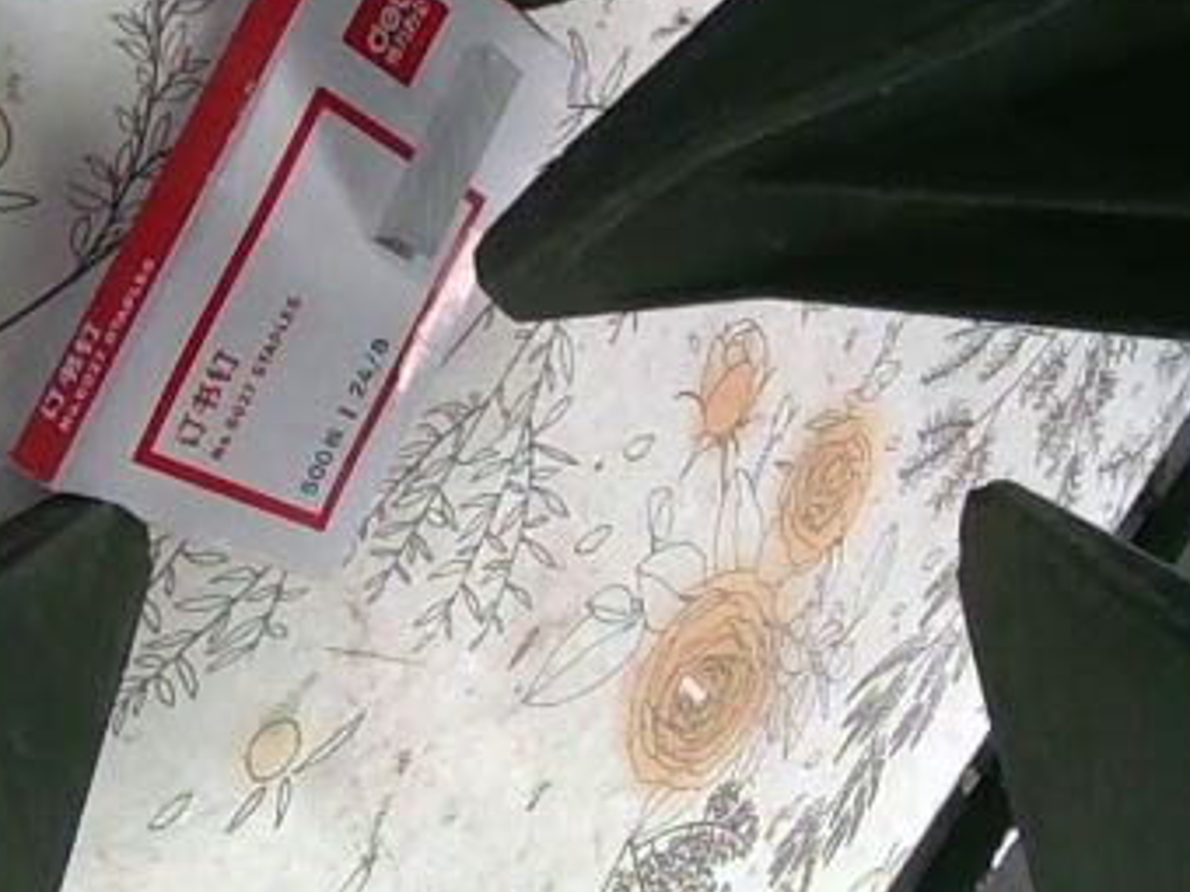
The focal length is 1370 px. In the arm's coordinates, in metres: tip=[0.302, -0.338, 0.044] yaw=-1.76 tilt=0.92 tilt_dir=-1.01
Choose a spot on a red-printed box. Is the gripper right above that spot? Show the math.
Red-printed box: pixel (229, 397)
Where the gripper would land: (426, 448)
Error right in the picture ≈ -0.025 m
Error up in the picture ≈ 0.013 m
Picture right, in the arm's axes = (cos(yaw), sin(yaw)) = (cos(-1.76), sin(-1.76)) = (-0.188, -0.982)
Picture up, in the arm's axes = (-sin(yaw), cos(yaw)) = (0.982, -0.188)
Move = error right × picture right + error up × picture up = -0.025 × (-0.188, -0.982) + 0.013 × (0.982, -0.188) = (0.017, 0.022) m
Target = tip + move = (0.302, -0.338) + (0.017, 0.022) = (0.319, -0.316) m
Distance to move = √(0.017² + 0.022²) = 0.028 m
Lined up (within 0.02 m)? 0.028 ≥ 0.02, so no
